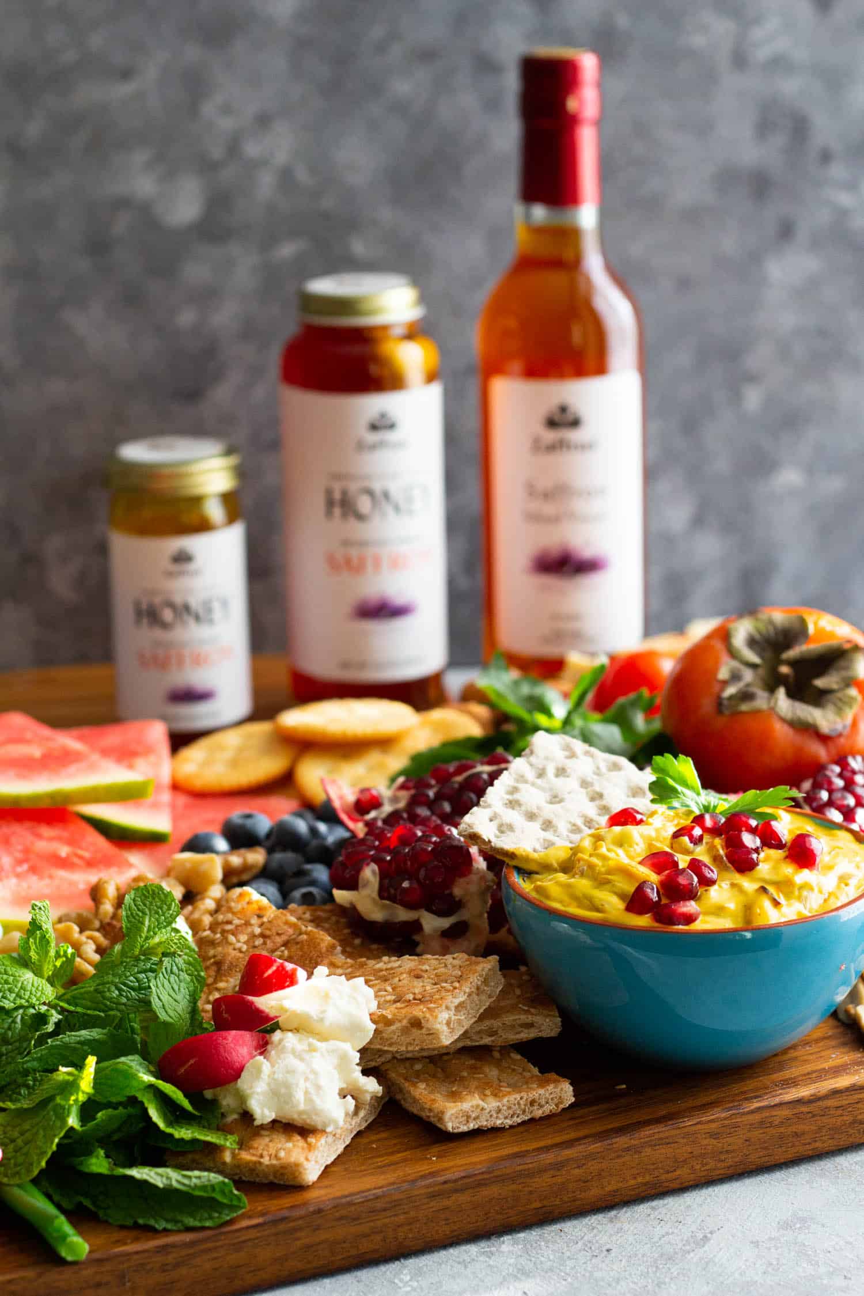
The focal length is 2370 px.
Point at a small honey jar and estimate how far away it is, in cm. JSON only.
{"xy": [180, 582], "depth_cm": 93.9}
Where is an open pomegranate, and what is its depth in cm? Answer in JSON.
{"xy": [420, 858], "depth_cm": 73.1}
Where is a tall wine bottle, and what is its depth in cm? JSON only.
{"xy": [561, 397], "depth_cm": 94.3}
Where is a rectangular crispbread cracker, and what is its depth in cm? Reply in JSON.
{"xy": [279, 1148], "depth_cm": 65.9}
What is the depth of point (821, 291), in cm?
109.9
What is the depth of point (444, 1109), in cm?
67.2
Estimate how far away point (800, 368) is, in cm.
111.0
